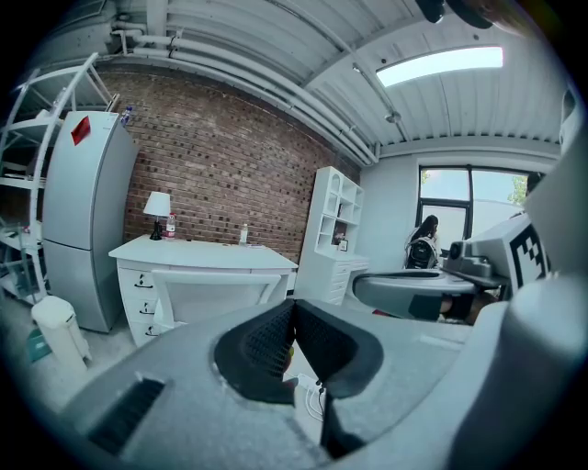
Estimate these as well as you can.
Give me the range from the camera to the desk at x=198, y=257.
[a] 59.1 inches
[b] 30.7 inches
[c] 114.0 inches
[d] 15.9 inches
[b] 30.7 inches

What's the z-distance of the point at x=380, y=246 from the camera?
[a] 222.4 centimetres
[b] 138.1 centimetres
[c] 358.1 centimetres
[a] 222.4 centimetres

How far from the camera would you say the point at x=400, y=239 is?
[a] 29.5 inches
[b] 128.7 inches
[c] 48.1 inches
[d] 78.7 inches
[d] 78.7 inches

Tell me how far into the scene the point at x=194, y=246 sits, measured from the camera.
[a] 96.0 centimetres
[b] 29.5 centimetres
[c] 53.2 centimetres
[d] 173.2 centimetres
[a] 96.0 centimetres

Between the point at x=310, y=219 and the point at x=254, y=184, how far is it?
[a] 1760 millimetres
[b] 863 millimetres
[b] 863 millimetres

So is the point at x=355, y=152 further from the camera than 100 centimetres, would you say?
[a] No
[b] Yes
[b] Yes

